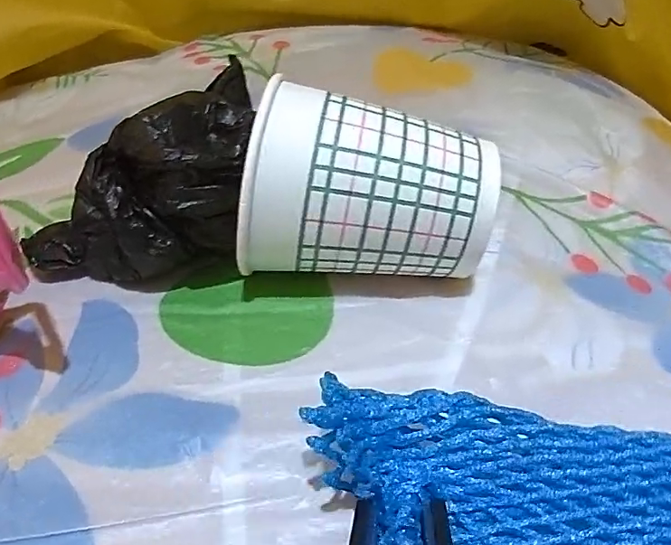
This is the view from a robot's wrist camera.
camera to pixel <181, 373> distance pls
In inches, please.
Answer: 6.3 in
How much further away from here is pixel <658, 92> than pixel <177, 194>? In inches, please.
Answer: 9.8 in
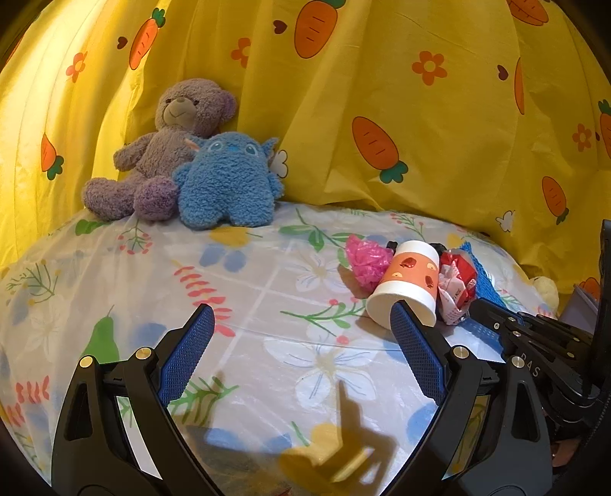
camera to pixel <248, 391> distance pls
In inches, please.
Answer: 6.0 in
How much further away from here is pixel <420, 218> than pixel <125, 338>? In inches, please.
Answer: 12.1 in
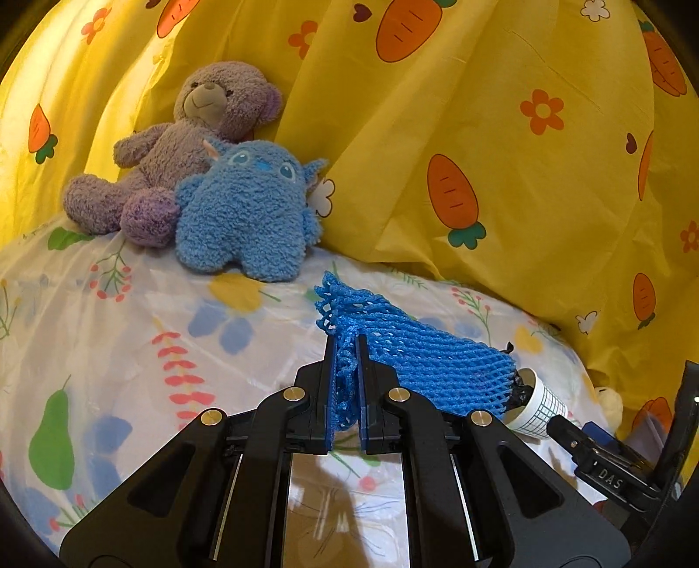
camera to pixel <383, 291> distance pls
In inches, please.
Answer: 14.6 in
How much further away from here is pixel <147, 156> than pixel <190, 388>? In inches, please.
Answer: 6.2 in
